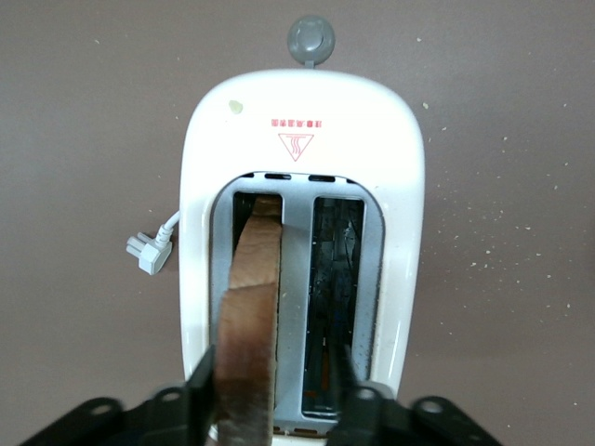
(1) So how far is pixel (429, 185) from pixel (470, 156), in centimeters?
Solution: roughly 4.4 cm
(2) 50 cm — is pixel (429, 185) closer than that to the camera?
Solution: yep
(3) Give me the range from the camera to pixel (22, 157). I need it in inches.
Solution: roughly 13.9 in
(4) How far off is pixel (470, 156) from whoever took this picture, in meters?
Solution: roughly 0.321 m
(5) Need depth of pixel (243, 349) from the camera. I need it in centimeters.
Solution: roughly 11.9 cm
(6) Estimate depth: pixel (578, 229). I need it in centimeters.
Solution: roughly 32.7 cm
